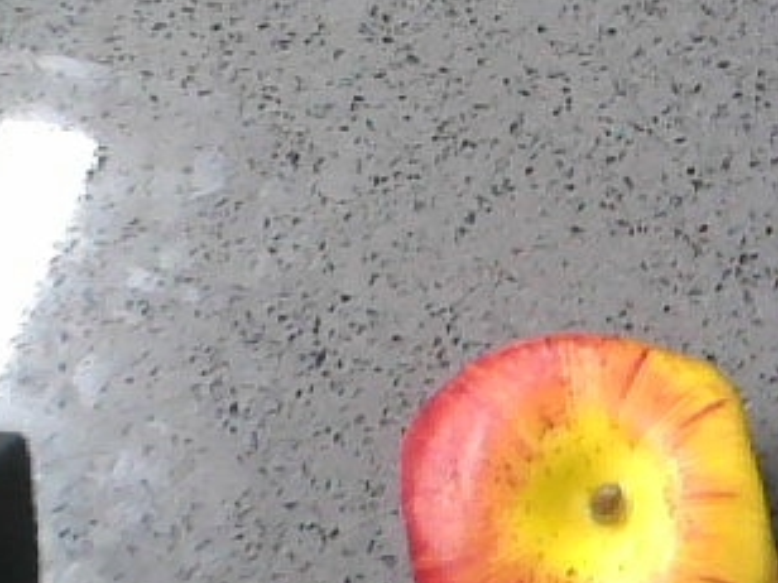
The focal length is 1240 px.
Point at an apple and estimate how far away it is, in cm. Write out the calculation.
Pixel: (584, 503)
Edges: (413, 557), (764, 499)
Apparent span = sqrt((764 - 413)^2 + (557 - 499)^2) = 356 px
Real span ≈ 5.8 cm
Distance from the camera = focal length * real span / apparent span = 1240 * 5.8 / 356 = 20.2 cm
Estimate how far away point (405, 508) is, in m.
0.208
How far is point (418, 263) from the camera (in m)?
0.285
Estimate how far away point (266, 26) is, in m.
0.307
